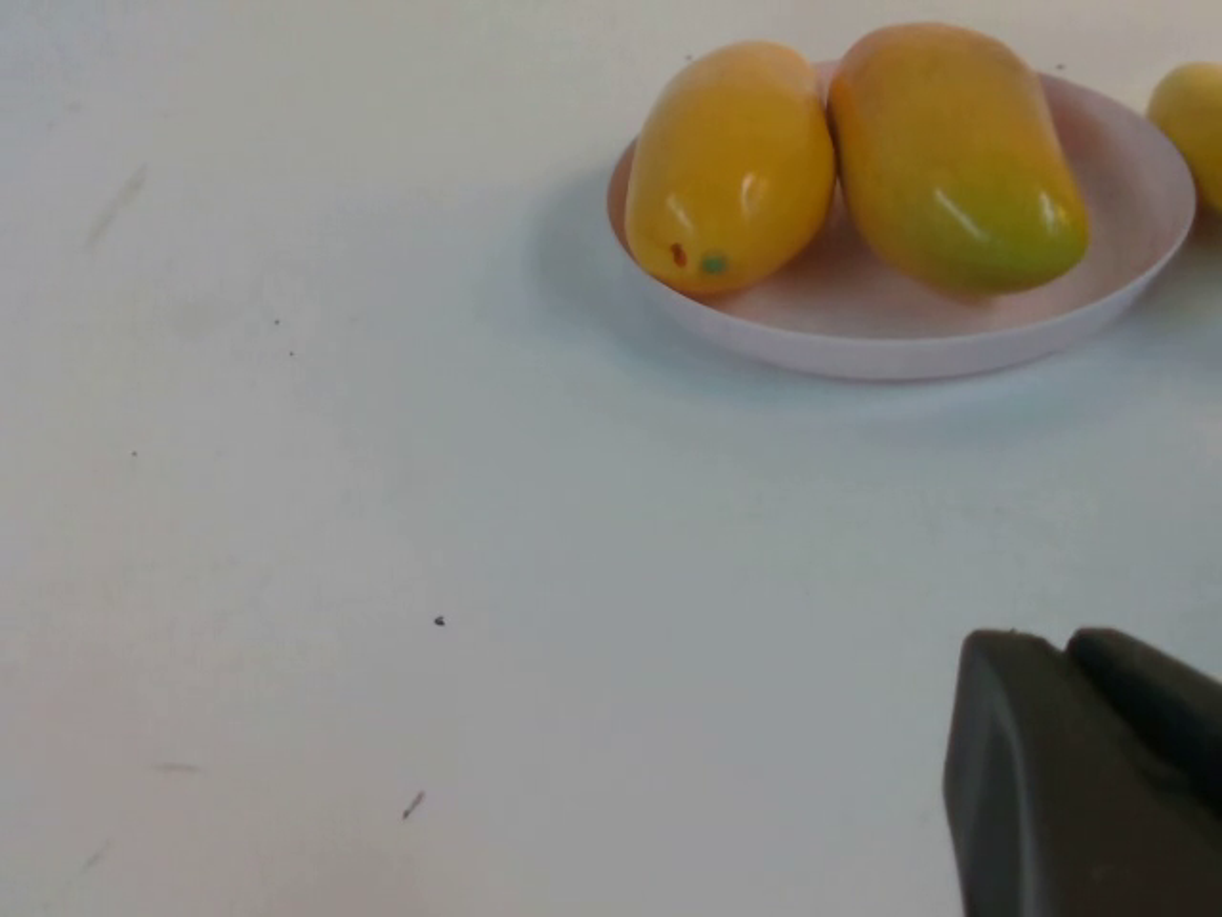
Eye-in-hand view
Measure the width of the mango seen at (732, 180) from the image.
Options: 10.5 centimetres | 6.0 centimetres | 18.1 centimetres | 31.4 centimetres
6.0 centimetres
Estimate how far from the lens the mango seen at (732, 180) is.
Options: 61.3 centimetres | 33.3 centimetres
33.3 centimetres
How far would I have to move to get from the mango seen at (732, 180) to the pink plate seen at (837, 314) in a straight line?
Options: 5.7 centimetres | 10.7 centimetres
5.7 centimetres
